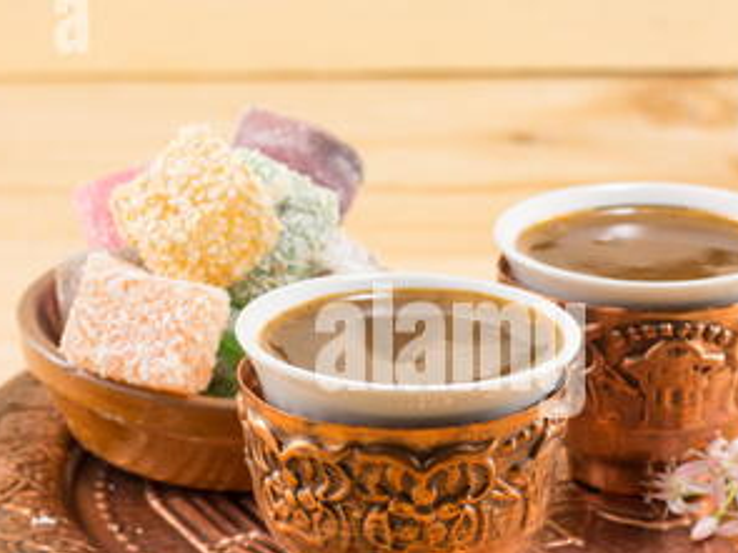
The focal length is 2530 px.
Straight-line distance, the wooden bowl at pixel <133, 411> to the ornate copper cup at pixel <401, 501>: 7.9cm.
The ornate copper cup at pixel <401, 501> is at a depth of 44.4cm.
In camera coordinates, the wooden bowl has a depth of 50.0cm.
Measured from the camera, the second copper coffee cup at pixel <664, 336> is 49.6cm away.
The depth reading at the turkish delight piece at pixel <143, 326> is 49.4cm.
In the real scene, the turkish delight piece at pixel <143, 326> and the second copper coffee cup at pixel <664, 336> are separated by 10.2cm, point to point.
